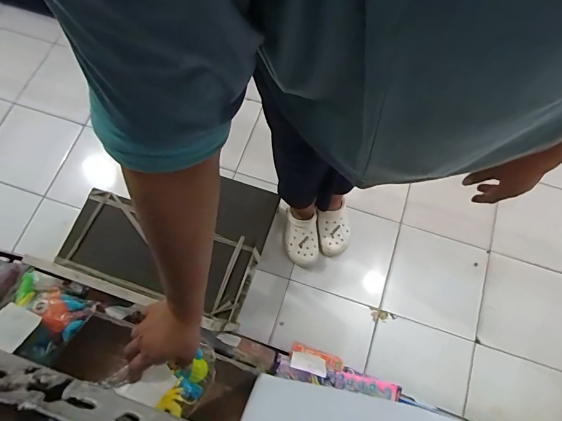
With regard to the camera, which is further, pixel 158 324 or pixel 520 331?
pixel 520 331

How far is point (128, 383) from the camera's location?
48.8cm

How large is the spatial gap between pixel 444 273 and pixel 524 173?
2.405 feet

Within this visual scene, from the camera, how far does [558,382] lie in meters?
1.023

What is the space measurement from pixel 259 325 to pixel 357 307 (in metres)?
0.312

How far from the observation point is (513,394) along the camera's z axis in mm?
1005

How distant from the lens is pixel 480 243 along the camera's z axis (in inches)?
45.16

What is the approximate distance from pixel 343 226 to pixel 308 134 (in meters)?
0.777

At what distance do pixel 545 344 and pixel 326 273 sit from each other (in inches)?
27.49

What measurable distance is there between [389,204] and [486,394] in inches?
24.40

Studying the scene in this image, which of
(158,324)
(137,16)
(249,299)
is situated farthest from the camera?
(249,299)

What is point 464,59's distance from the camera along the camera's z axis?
0.607ft

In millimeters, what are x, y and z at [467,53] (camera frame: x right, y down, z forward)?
(96, -81, 181)

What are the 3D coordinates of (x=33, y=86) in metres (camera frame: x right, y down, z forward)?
(-0.946, -0.475, 1.359)

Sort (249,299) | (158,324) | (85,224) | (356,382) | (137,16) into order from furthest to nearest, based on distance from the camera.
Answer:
(249,299) → (85,224) → (356,382) → (158,324) → (137,16)

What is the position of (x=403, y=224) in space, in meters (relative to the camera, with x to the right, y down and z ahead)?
(0.409, 0.049, 1.170)

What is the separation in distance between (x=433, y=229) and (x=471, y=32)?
1.093 m

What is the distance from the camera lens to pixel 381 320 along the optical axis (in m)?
1.091

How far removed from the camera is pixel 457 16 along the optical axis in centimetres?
16.4

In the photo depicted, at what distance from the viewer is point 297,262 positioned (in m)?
1.108

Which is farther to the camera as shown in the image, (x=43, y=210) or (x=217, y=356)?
(x=43, y=210)

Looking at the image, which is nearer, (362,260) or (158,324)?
(158,324)

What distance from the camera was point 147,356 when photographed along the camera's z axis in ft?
1.489
